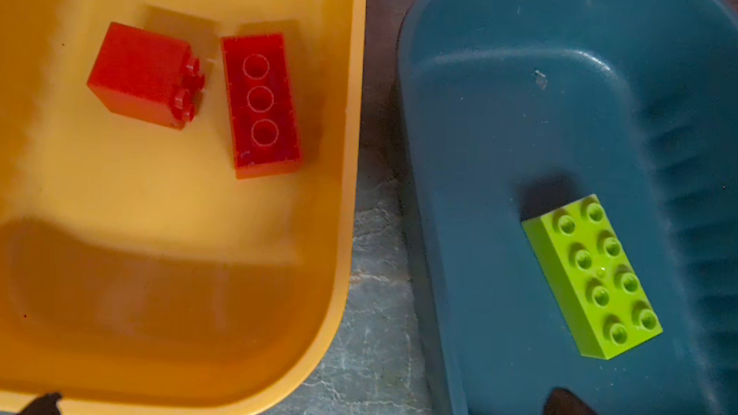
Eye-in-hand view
To describe the green lego @ (611, 318) compared to the mustard yellow tub @ (80, 261) in real life, which word is inaccurate, smaller or bigger?
bigger
Which way should the camera pan to push the green lego @ (611, 318) out of the frame as quickly as possible: right or left?
left
